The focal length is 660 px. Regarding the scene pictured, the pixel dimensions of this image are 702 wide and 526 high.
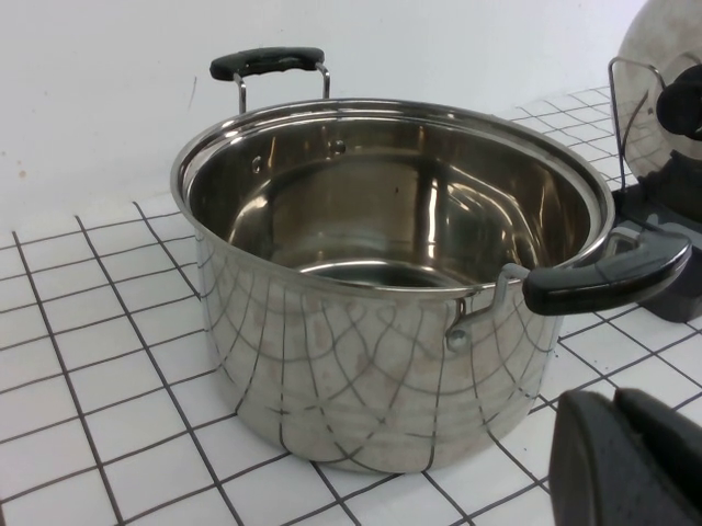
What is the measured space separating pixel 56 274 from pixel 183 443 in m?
0.202

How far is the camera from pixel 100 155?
0.557 metres

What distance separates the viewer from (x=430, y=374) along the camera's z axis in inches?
12.17

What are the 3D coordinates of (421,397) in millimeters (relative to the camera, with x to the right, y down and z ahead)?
(36, 61, 319)

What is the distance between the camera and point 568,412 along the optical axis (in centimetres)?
10.5

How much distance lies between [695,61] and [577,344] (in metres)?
0.211

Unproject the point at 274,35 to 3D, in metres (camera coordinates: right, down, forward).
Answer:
(-0.064, -0.211, 0.592)

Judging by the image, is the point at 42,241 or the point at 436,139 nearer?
the point at 436,139

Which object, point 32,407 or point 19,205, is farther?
point 19,205

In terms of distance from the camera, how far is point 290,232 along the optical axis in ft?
1.548

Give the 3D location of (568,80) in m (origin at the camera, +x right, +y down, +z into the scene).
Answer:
(0.295, -0.255, 0.888)

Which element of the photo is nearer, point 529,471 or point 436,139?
point 529,471

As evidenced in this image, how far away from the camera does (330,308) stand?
0.287 meters

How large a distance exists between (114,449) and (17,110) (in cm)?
28.2

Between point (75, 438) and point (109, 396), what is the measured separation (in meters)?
0.035

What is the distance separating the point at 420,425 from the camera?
0.333 metres

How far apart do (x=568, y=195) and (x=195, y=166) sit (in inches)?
8.41

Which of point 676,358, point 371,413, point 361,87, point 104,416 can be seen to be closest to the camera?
point 371,413

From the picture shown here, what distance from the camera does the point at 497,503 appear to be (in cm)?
35.0

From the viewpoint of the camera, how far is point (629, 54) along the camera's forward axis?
0.507 m

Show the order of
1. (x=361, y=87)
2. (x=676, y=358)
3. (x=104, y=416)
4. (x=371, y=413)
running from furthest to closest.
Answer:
(x=361, y=87) → (x=676, y=358) → (x=104, y=416) → (x=371, y=413)

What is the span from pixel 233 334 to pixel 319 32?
0.379 m

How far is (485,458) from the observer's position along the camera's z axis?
1.232 feet
